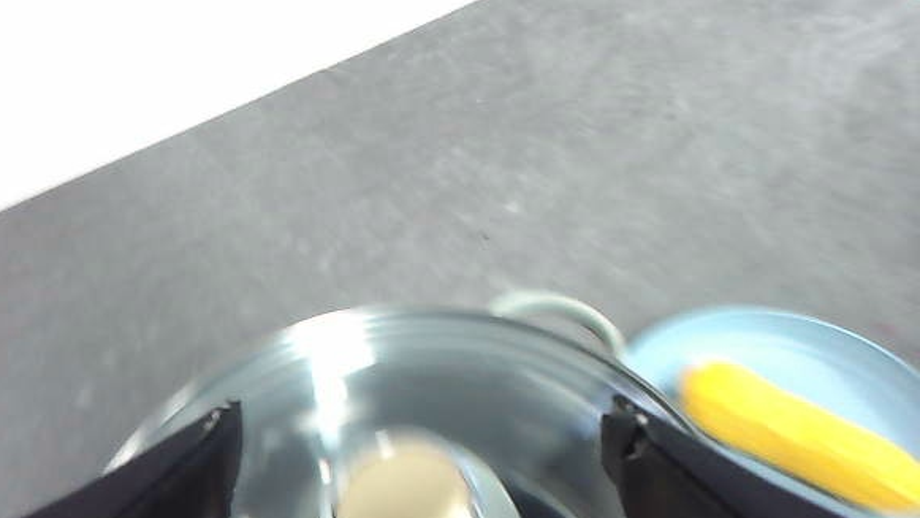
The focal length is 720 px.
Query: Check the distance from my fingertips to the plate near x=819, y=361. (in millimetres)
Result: 405
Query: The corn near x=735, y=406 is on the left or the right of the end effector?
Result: right
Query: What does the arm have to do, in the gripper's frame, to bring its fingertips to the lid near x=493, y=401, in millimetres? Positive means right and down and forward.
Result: 29, 90, 169
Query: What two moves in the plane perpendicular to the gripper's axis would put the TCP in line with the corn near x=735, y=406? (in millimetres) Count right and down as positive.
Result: 170, 135
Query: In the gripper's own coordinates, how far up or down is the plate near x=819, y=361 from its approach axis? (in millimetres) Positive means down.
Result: 135
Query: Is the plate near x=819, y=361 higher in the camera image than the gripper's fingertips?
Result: yes
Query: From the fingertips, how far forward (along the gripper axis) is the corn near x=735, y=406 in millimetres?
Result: 242
